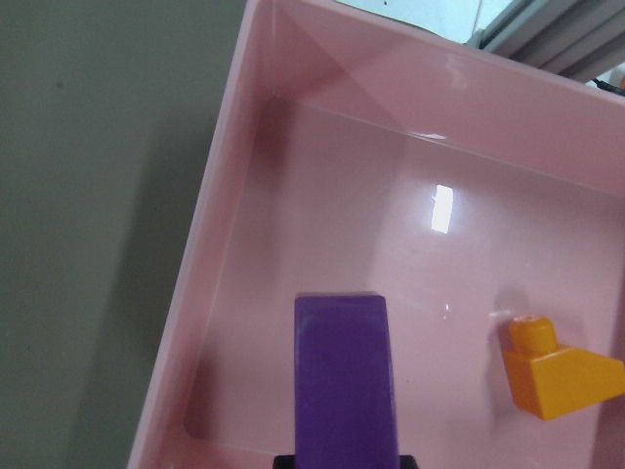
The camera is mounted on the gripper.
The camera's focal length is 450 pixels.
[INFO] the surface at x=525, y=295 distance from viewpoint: 315 millimetres
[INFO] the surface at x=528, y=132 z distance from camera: 270 millimetres
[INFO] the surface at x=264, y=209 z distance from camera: 295 millimetres
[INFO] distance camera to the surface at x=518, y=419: 309 millimetres
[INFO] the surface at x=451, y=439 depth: 302 millimetres
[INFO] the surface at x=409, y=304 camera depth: 304 millimetres
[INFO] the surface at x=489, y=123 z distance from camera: 271 millimetres
